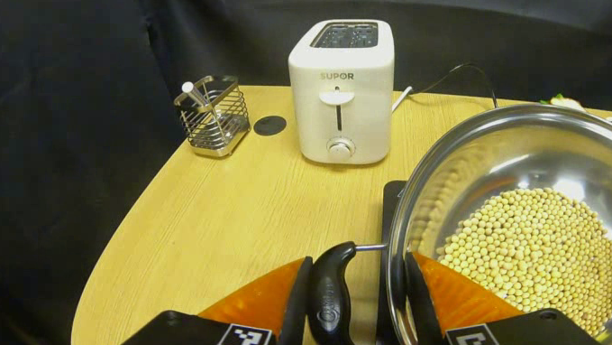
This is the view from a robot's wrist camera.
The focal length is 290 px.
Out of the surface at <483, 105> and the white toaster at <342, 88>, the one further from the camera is the surface at <483, 105>.
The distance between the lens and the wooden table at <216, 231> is 30.0 centimetres.
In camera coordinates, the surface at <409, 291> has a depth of 11.2 centimetres.
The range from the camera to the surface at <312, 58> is 26.8 centimetres.
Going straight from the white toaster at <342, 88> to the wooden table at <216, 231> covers 21.6 centimetres.
